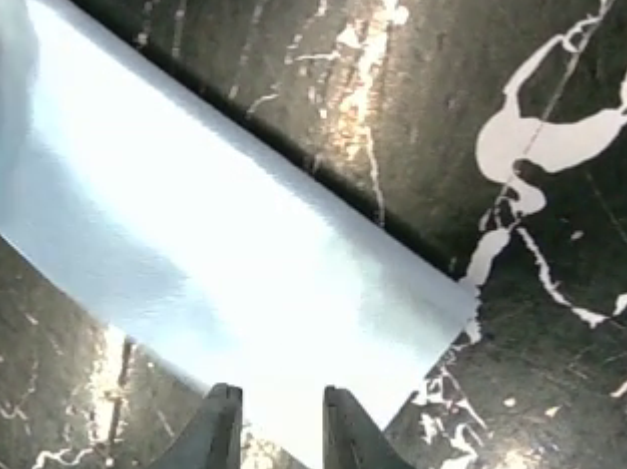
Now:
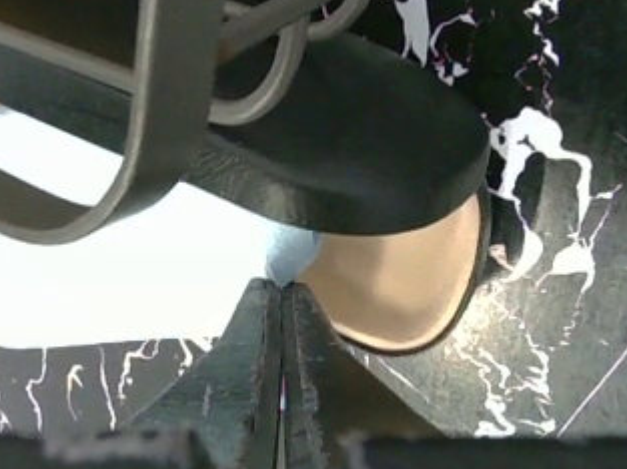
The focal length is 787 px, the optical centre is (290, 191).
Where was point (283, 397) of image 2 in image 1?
on the gripper
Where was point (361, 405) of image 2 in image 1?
on the gripper
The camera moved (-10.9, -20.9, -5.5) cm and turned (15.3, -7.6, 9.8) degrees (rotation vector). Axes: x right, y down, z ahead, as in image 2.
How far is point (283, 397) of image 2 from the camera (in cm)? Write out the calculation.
Match in image 1: it moves with the camera, so can't triangulate
Depth by eye ≈ 9.2 cm
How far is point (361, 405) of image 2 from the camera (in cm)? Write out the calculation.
Match in image 1: it moves with the camera, so can't triangulate
Depth by eye ≈ 8.6 cm
